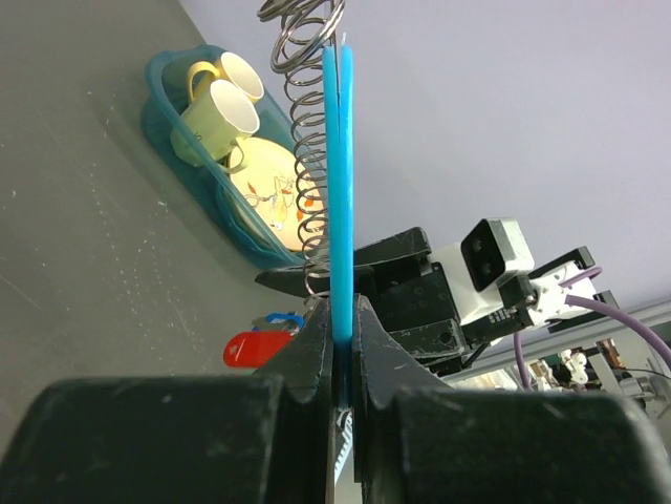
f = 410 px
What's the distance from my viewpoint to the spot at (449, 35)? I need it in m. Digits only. 0.677
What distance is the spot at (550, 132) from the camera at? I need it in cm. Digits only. 68.2
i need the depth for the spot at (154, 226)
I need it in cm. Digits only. 50.8
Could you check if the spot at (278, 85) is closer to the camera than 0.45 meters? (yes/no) no
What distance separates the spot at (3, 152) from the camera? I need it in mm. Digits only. 405
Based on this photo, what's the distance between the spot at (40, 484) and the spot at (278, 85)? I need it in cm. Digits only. 86.9
